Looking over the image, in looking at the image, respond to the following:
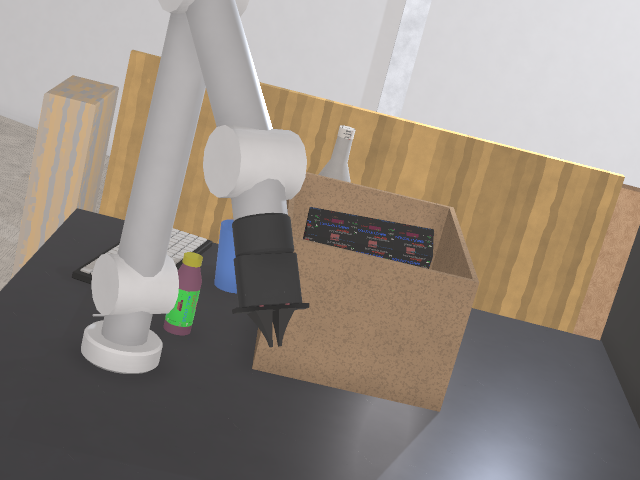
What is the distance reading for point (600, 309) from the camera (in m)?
3.966

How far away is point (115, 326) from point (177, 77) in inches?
14.85

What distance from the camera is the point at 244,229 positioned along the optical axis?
1.455 metres

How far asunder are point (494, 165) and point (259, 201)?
125.1 cm

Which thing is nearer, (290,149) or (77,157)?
(290,149)

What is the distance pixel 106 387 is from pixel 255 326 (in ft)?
1.286

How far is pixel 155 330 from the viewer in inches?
75.33

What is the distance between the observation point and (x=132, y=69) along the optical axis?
2.602 m

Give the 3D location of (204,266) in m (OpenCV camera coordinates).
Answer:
(-0.213, 0.049, 2.238)

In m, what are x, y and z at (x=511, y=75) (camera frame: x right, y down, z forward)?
(0.697, -0.599, 4.415)

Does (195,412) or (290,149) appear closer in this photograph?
(290,149)

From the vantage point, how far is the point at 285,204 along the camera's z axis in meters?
1.480

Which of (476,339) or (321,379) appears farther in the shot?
(476,339)

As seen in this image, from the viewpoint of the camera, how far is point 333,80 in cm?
469.7

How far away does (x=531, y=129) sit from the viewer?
14.512 ft

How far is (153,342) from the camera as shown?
70.24 inches

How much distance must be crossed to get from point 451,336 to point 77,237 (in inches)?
29.88
